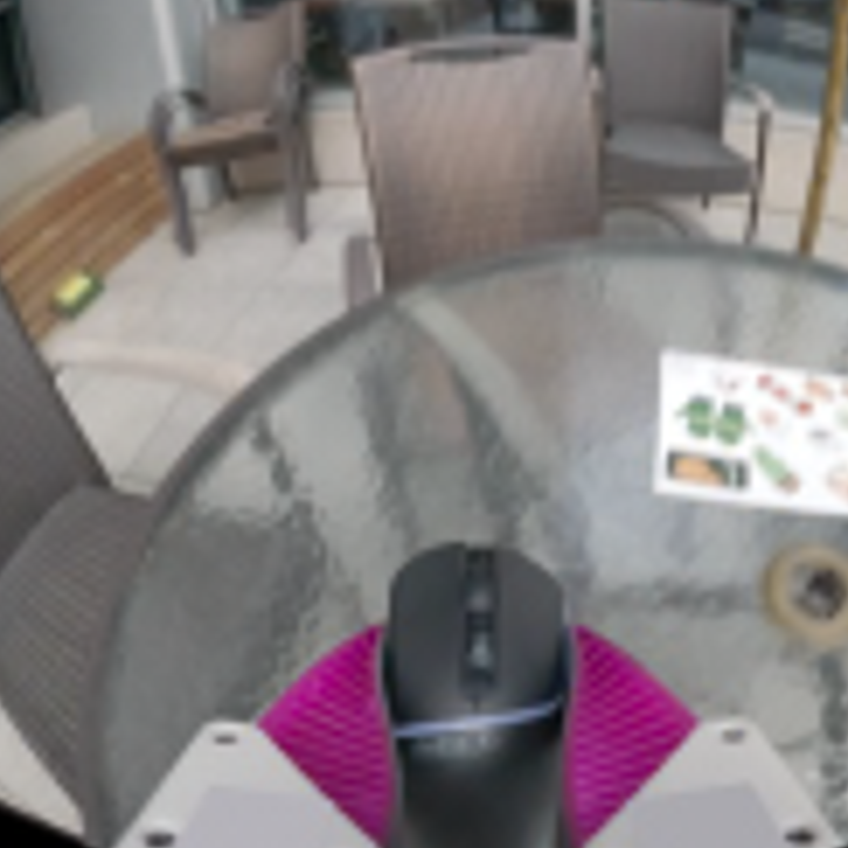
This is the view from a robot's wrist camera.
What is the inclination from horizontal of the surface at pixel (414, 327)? about 0 degrees
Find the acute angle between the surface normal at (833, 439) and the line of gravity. about 0 degrees
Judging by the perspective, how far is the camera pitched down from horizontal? about 44 degrees
